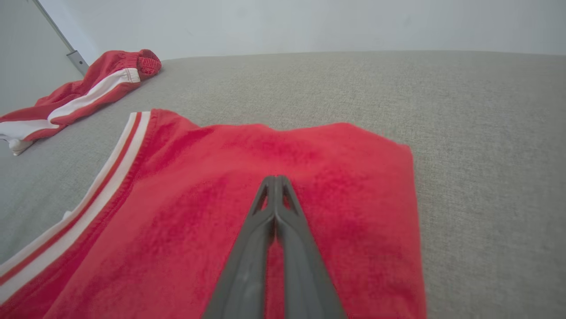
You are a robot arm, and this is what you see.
Between point (85,183) and point (242,157), the one lying at greater depth is point (85,183).
Measured from the camera, the farther of point (464,82) and point (131,83) is point (131,83).
Point (174,41) lies at a distance from point (131,83) of about 39.6cm.
Out of point (304,235) and point (358,84), the one further from the camera is point (358,84).
In the real scene, point (304,235) and point (464,82) are separated by 22.0cm, point to point.
The distance of point (85,183) from point (358,84) is about 28.0cm.
